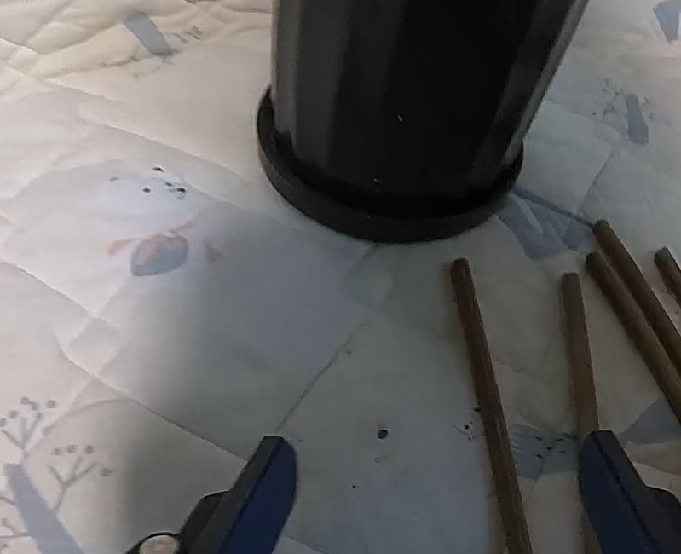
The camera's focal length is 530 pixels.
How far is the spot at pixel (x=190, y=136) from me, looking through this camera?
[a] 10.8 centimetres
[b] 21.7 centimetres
[b] 21.7 centimetres
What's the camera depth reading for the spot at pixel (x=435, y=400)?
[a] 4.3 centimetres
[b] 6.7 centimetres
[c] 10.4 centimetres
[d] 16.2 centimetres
[d] 16.2 centimetres
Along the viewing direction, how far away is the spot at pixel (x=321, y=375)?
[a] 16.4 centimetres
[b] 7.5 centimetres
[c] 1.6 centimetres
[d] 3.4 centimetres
[a] 16.4 centimetres
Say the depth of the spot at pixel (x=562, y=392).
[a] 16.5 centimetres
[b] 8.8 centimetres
[a] 16.5 centimetres
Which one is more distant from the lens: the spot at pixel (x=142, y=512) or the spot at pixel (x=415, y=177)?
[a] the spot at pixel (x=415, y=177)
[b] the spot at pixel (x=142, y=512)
[a] the spot at pixel (x=415, y=177)
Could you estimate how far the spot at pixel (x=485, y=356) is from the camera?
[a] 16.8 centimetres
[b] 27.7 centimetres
[a] 16.8 centimetres
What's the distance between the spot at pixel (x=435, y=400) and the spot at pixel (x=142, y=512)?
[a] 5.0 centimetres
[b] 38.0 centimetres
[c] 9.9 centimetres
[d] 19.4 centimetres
[c] 9.9 centimetres
